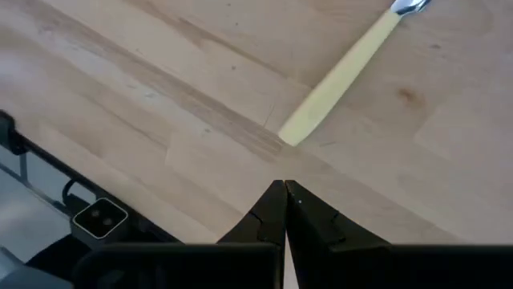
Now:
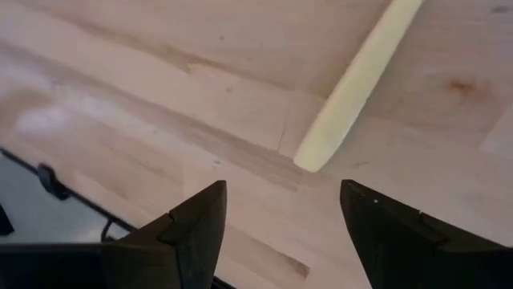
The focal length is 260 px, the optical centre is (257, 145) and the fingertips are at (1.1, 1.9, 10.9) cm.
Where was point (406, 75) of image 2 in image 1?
[373, 80]
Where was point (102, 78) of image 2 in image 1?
[104, 34]
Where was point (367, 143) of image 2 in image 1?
[337, 127]
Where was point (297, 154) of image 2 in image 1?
[281, 130]
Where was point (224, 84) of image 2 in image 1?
[230, 63]
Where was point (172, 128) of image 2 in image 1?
[170, 93]
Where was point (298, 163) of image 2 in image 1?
[282, 137]
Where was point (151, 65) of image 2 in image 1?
[164, 33]
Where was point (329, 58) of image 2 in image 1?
[320, 57]
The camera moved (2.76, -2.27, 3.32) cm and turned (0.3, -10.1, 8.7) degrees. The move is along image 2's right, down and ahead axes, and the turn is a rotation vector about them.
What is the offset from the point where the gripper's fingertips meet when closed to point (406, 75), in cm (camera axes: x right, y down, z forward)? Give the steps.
Match in image 1: (373, 80)
Lens distortion: small
Without the rotation = (373, 80) rotated by (-0.3, 10.1, -8.7) degrees = (420, 53)
Parallax in y = 53 − 75 = -22 px
Pixels from centre = 53 − 145 = -92 px
Depth = (focal length × move down − pixels from centre × move ahead) / parallax = (260 × (-2.27) − (-92) × 3.32) / (-22) = (-590.2 − (-305.44)) / (-22) = -284.76 / (-22) = 12.9 cm
Right of the camera = (x − centre x) × depth / focal length = (406 − 257) × 12.9 / 260 = 7.4 cm
Down from the camera = (y − centre y) × depth / focal length = (75 − 145) × 12.9 / 260 = -3.5 cm
Offset = (right, down, depth) − fingertips = (7.4, -3.5, 12.9) − (1.1, 1.9, 10.9) = (6.3, -5.4, 2.0) cm
Would the fingertips close on that exact spot? no
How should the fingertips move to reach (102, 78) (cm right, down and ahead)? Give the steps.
Match in image 1: (104, 34)
Lens distortion: small
Without the rotation = (104, 34) rotated by (-0.3, 10.1, -8.7) degrees = (147, 64)
Parallax in x = 147 − 102 = 45 px
Pixels from centre = 147 − 257 = -110 px
Depth = (focal length × move right − pixels from centre × move ahead) / parallax = (260 × 2.76 − (-110) × 3.32) / 45 = (717.6 − (-365.2)) / 45 = 1082.8 / 45 = 24.1 cm
Right of the camera ≈ -14.6 cm
Down from the camera ≈ -6.3 cm
Offset = (right, down, depth) − fingertips = (-14.6, -6.3, 24.1) − (1.1, 1.9, 10.9) = (-15.7, -8.2, 13.2) cm
Would the fingertips close on that exact spot? no
